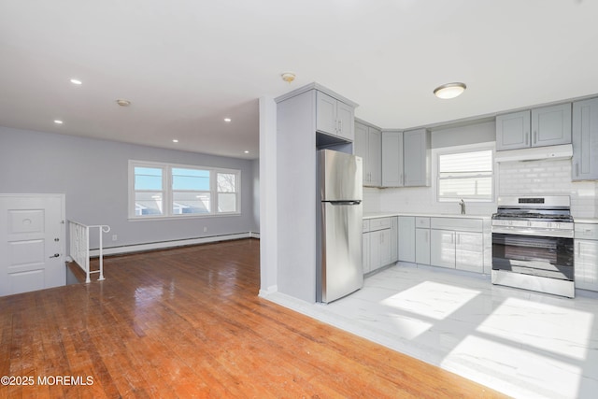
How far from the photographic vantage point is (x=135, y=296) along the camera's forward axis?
3461 mm

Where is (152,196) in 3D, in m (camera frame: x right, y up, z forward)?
(-3.68, 0.07, 6.82)

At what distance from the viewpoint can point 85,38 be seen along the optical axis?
7.11 feet

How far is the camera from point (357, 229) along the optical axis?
3.39 metres

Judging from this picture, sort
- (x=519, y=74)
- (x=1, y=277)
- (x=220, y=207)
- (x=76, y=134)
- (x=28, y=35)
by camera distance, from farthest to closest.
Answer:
(x=220, y=207) → (x=76, y=134) → (x=1, y=277) → (x=519, y=74) → (x=28, y=35)

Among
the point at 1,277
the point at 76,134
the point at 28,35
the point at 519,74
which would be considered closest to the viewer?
the point at 28,35

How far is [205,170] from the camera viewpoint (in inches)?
307

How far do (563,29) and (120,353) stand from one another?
4204 millimetres

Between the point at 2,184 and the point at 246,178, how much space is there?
5395mm

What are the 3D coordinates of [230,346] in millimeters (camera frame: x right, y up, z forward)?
(-572, -1221, 2256)

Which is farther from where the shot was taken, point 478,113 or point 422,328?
point 478,113

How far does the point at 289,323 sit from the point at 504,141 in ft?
12.7

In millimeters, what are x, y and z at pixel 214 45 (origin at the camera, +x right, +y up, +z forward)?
(-706, 1288, 2264)

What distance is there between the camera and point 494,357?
2035mm

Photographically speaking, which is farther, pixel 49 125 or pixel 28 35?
pixel 49 125

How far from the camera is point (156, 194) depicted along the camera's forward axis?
6.88 m

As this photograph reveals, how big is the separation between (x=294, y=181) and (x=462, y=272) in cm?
295

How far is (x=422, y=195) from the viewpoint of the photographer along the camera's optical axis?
16.5 ft

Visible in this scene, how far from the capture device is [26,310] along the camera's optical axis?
298 centimetres

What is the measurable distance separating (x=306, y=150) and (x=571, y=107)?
3.47 m

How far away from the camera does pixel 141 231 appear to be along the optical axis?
658cm

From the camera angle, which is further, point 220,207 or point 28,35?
point 220,207

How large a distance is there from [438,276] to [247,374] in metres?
3.31
